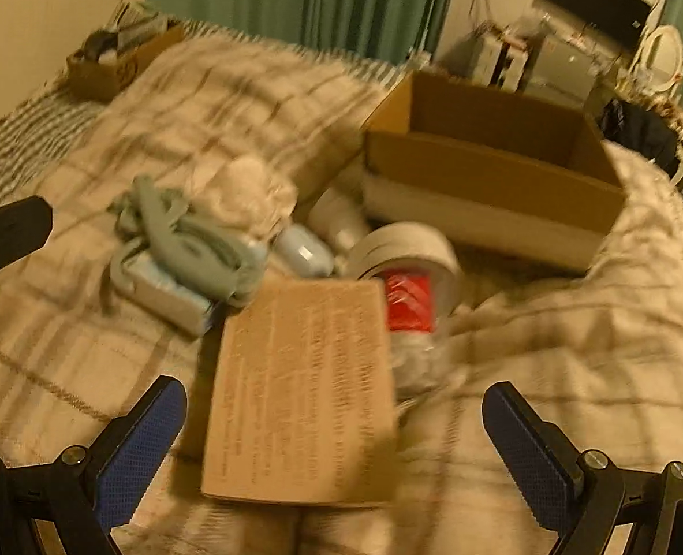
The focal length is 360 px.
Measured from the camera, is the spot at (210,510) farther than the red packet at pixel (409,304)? no
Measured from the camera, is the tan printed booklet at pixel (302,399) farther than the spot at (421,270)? no
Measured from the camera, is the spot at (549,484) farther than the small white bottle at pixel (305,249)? no
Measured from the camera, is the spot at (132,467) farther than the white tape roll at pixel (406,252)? no
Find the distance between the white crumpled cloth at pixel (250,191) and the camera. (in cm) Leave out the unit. 20.1
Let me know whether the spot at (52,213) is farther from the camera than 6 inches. no
